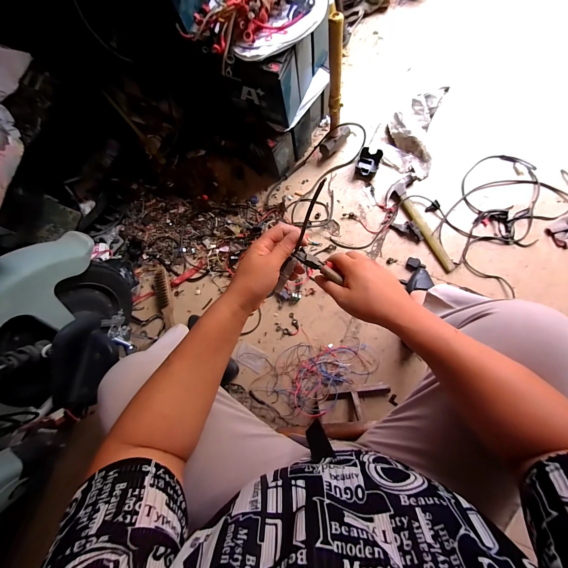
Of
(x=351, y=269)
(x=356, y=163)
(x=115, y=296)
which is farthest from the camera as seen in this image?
(x=356, y=163)

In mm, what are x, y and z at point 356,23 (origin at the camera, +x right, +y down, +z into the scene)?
(259, -920, 913)

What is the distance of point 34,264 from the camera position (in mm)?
542

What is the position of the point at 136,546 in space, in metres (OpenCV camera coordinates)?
(-0.106, 0.191, 0.193)

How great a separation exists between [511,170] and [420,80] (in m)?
0.415

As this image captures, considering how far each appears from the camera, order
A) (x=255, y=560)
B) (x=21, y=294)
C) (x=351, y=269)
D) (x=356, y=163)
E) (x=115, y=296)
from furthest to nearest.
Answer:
(x=356, y=163) > (x=115, y=296) > (x=21, y=294) > (x=351, y=269) > (x=255, y=560)

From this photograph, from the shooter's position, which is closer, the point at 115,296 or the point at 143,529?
the point at 143,529

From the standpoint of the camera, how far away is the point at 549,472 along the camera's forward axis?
0.726 feet

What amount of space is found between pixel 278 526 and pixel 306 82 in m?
0.892

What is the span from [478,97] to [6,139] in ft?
4.153

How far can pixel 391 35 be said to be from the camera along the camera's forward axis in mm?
901

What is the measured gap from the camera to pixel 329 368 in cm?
78.8

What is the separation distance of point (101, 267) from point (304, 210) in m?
0.594

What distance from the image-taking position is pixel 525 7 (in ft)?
2.803

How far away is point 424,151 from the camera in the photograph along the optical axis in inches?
31.29

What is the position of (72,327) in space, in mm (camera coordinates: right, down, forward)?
(-460, 96, 585)

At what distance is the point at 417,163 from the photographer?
0.818m

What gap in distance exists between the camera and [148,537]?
203 millimetres

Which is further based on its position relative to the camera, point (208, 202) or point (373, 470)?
point (208, 202)

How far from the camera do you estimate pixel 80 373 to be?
623mm

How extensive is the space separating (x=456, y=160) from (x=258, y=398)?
0.973 meters

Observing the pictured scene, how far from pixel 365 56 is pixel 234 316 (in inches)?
42.29

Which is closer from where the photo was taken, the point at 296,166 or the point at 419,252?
the point at 419,252
